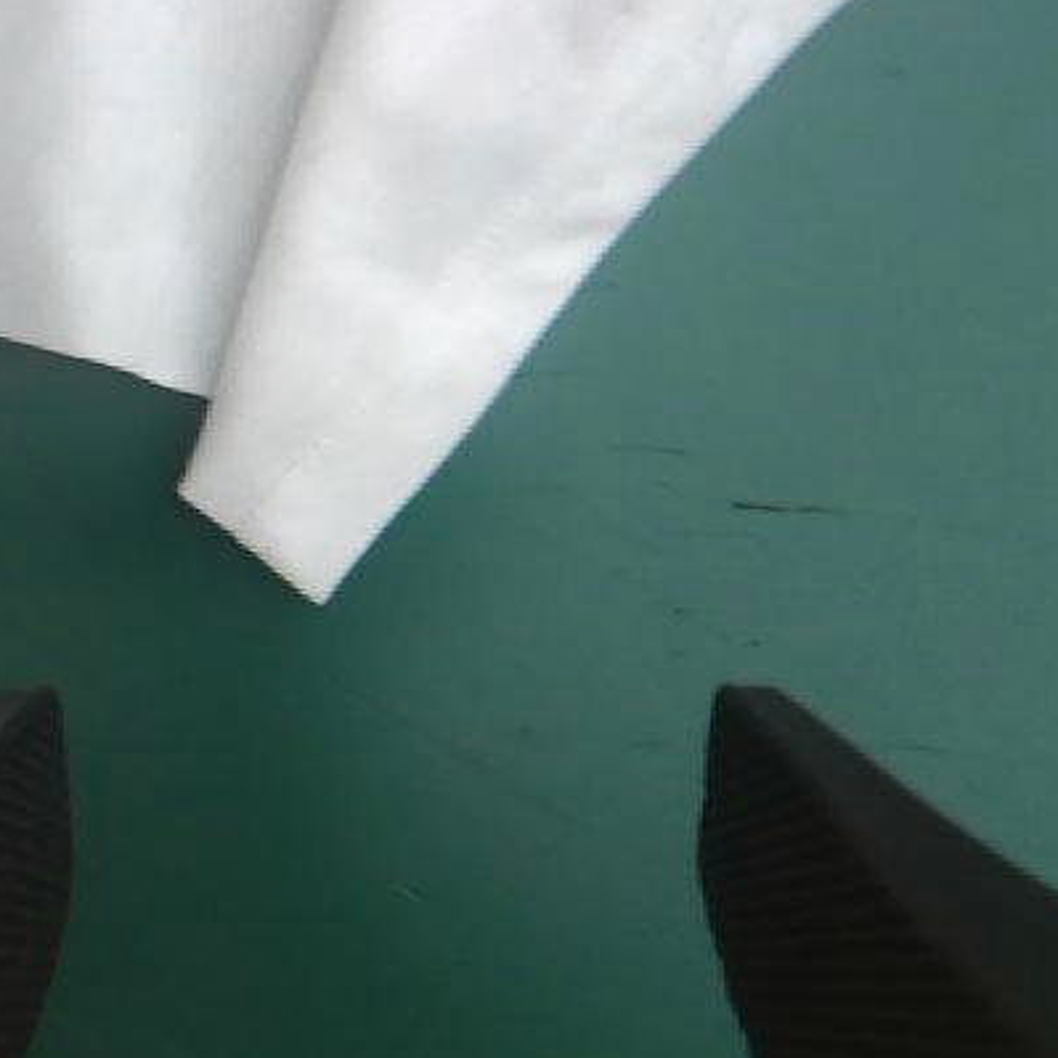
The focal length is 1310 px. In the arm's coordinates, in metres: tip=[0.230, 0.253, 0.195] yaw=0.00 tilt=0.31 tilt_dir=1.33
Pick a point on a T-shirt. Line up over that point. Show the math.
T-shirt: at (311, 513)
Going straight down, the gripper lands at: (322, 585)
Gap right in the image ≈ -0.002 m
Gap up in the image ≈ 0.013 m
Image right, in the arm's axes = (cos(yaw), sin(yaw)) = (cos(0.00), sin(0.00)) = (1.000, 0.000)
Image up, in the arm's axes = (-sin(yaw), cos(yaw)) = (0.000, 1.000)
Move = gap right · image right + gap up · image up = -0.002 · (1.000, 0.000) + 0.013 · (0.000, 1.000) = (-0.002, 0.013) m
Target = tip + move = (0.230, 0.253) + (-0.002, 0.013) = (0.228, 0.266) m
Distance to move = √((-0.002)² + 0.013²) = 0.013 m
Lined up already (within 0.02 m)? 0.013 < 0.02, so yes
